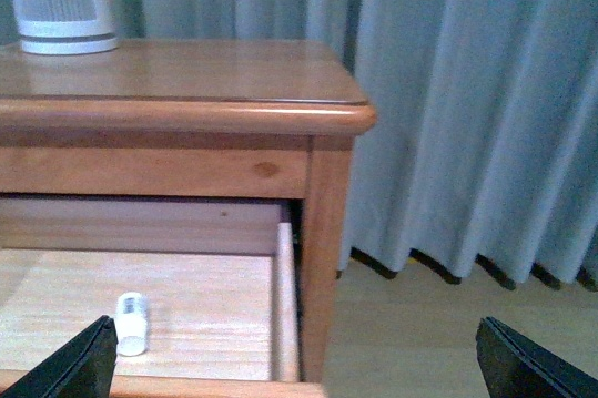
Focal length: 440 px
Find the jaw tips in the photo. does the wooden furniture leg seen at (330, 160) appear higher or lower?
In the photo, the wooden furniture leg seen at (330, 160) appears higher than the jaw tips.
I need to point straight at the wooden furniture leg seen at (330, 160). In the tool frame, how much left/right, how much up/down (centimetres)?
It's 5.6 cm right and 7.2 cm down.
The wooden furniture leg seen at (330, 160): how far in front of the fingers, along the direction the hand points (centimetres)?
The wooden furniture leg seen at (330, 160): 30.4 cm.
